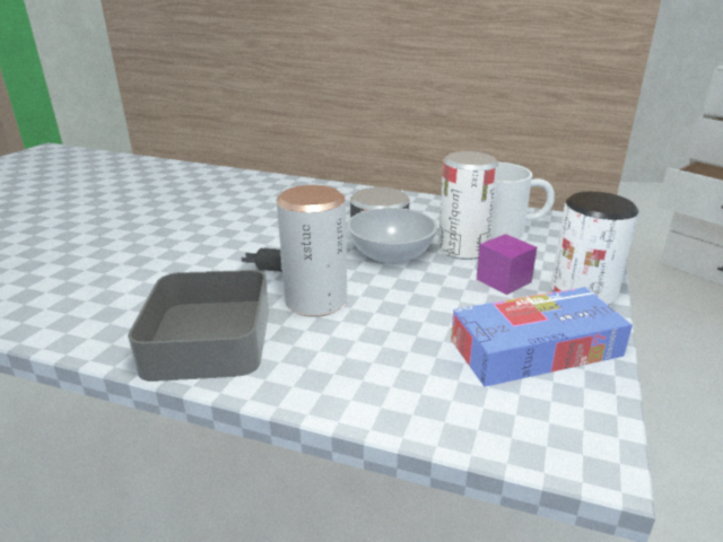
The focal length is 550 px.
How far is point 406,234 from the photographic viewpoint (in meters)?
0.72

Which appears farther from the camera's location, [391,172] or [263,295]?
[391,172]

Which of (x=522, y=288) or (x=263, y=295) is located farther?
(x=522, y=288)

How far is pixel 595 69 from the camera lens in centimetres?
91.1

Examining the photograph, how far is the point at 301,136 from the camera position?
117.5 cm

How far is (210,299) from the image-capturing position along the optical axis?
587 mm

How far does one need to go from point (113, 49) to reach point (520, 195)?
100.4 cm

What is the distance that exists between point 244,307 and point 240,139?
0.74 metres

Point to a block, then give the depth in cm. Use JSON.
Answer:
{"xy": [506, 263], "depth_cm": 58.8}

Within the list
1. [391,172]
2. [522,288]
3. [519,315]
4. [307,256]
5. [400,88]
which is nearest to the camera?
[519,315]

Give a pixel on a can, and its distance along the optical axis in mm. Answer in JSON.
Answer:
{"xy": [467, 203], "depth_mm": 640}

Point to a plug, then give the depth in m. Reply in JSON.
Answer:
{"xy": [264, 259], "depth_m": 0.641}

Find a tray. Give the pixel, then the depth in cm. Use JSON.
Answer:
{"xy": [201, 317], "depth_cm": 56.4}

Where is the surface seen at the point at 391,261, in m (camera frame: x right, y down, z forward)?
(0.036, -0.011, 0.653)

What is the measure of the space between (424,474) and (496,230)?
0.39m

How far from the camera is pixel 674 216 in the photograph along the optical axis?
6.529ft

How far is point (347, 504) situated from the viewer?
1156 mm

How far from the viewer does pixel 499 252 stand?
0.59m

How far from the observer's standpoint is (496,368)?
0.46 m

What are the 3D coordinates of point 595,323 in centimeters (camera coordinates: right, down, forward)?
(21.4, 4.8, 48.4)

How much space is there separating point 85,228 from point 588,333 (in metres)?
0.65
